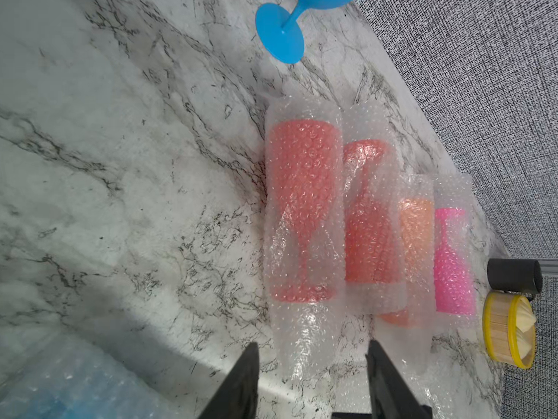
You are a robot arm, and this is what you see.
1. Horizontally in the image, is the bubble wrap near (304, 256) on the left or the right of the yellow steamer basket near (500, 329)?
left
2. To get to the bubble wrap near (304, 256), what vertical direction in the photo does the yellow steamer basket near (500, 329) need to move in?
up
3. Based on the photo, is the bubble wrap near (304, 256) too wide to grip with fingers that open to 17 cm? Return a boolean.
false
4. Look at the yellow steamer basket near (500, 329). Is the bubble wrap near (304, 256) farther from the camera than that, or closer?
closer
